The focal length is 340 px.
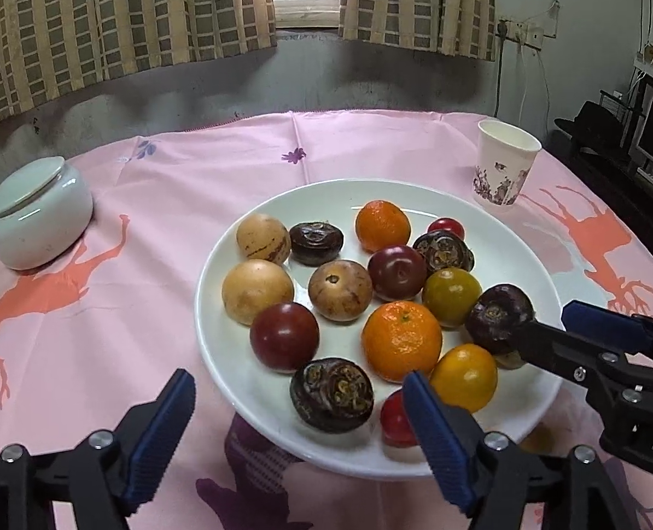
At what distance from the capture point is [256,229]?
228 millimetres

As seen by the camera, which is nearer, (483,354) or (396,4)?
(483,354)

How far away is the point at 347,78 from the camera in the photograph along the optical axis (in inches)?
34.07

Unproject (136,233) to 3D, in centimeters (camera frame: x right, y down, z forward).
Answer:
(-18.1, -3.3, 28.5)

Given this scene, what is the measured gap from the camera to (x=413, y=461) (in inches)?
5.29

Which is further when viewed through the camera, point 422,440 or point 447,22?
point 447,22

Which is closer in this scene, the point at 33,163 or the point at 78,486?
the point at 78,486

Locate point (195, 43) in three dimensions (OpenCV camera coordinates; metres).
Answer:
(-0.290, -0.524, 0.618)

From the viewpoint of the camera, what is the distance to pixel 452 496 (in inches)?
2.61

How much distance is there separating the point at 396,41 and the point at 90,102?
0.85 m

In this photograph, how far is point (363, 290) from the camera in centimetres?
20.4

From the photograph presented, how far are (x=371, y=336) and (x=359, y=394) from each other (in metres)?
0.03

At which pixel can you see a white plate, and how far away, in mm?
[506, 242], 258 mm

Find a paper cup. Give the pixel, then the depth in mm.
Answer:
[507, 164], 290 mm

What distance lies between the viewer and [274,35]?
732 millimetres

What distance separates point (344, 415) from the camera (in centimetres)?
15.1

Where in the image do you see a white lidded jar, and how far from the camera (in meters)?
[38,210], 0.233 meters

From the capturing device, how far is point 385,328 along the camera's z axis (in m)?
0.17

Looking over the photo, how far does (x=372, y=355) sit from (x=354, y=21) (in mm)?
803

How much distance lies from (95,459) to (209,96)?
3.138 feet
